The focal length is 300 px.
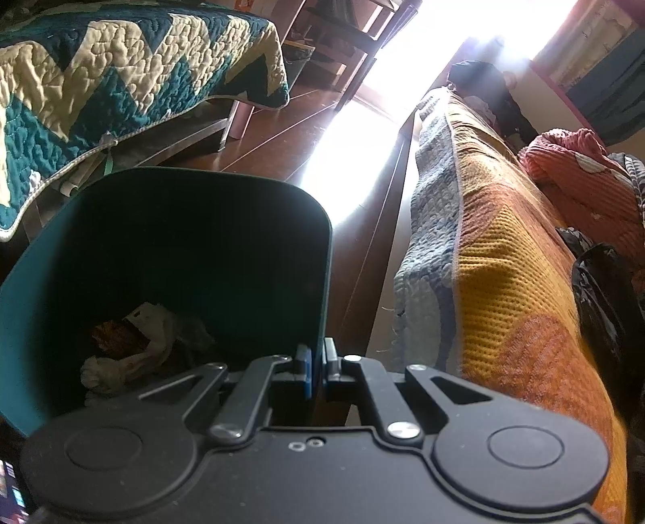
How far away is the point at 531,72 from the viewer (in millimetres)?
1049

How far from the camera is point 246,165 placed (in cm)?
74.8

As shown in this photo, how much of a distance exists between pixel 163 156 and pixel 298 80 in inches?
45.95

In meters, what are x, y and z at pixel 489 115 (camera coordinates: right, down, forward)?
(0.715, -0.651, 0.961)

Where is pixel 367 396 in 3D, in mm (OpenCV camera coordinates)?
(13, 32, 73)

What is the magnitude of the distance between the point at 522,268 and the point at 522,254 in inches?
0.70

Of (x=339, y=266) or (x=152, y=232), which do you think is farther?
(x=339, y=266)

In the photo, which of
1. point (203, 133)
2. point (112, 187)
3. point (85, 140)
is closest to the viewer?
point (112, 187)

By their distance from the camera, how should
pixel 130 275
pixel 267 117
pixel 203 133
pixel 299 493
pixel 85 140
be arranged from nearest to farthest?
1. pixel 299 493
2. pixel 130 275
3. pixel 85 140
4. pixel 203 133
5. pixel 267 117

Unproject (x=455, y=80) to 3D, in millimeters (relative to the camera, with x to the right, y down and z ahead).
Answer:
(632, -876, 1044)

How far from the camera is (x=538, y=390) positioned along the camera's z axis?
4.79 inches

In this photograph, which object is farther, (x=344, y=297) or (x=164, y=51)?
(x=344, y=297)

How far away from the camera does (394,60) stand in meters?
1.353

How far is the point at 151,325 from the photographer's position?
246 mm

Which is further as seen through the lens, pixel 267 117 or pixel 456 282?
pixel 267 117

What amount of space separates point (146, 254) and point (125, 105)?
0.243m

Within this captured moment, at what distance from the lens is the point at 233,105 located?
63.6 cm

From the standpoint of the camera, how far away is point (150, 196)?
0.202 metres

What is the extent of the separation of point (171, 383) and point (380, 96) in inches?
72.83

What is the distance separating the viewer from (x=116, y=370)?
0.680ft

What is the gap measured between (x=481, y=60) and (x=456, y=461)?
183.0cm

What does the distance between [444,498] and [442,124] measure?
0.791 meters

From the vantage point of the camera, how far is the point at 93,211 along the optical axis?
0.188 m
